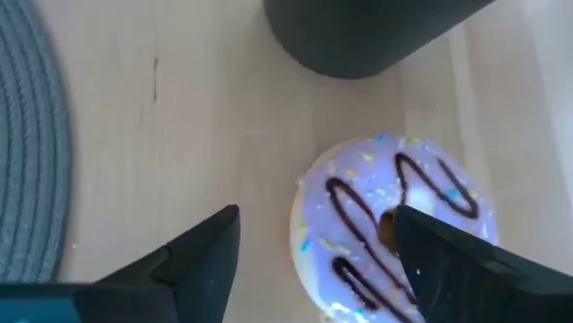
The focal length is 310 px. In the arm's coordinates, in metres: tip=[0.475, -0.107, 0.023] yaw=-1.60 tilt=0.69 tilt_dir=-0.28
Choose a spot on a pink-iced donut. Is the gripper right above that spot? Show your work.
Pink-iced donut: at (348, 222)
Going straight down, the gripper lands at: (311, 226)
Gap right in the image ≈ 0.012 m
Gap up in the image ≈ 0.001 m
Image right, in the arm's axes = (cos(yaw), sin(yaw)) = (cos(-1.60), sin(-1.60)) = (-0.029, -1.000)
Image up, in the arm's axes = (-sin(yaw), cos(yaw)) = (1.000, -0.029)
Move = gap right × image right + gap up × image up = 0.012 × (-0.029, -1.000) + 0.001 × (1.000, -0.029) = (0.001, -0.012) m
New position = tip + move = (0.475, -0.107) + (0.001, -0.012) = (0.476, -0.119) m
Distance to move = √(0.001² + (-0.012)²) = 0.012 m
Lined up (within 0.02 m)? 0.012 < 0.02, so yes
